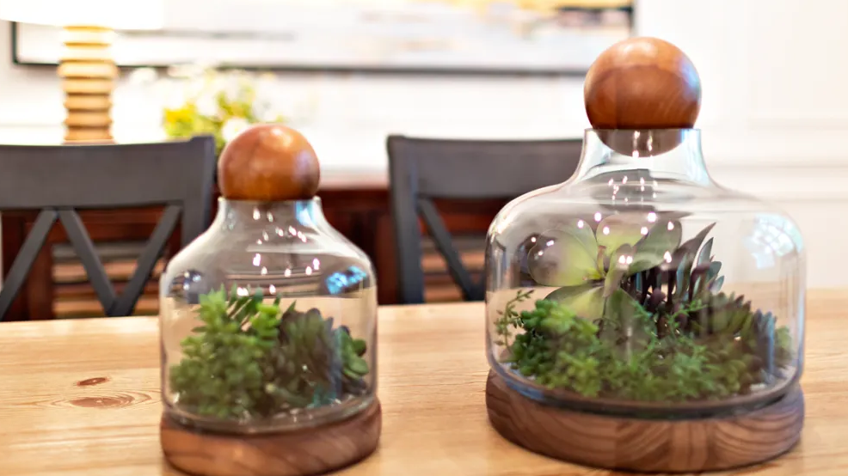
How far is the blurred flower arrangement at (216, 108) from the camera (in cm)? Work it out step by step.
Edge pixels: (129, 77), (284, 119)
Physical size ~ 38.1 cm
Size in pixels = sqrt((284 - 129)**2 + (119 - 77)**2) = 161 px
Focal length ~ 880 px
Distance = focal length * physical size / size in pixels = 880 * 38.1 / 161 = 208.2 cm
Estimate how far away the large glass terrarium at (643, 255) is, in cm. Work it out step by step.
Edge pixels: (643, 38), (646, 472)
Physical size ~ 29.7 cm
Size in pixels = sqrt((646 - 643)**2 + (472 - 38)**2) = 434 px
Distance = focal length * physical size / size in pixels = 880 * 29.7 / 434 = 60.2 cm
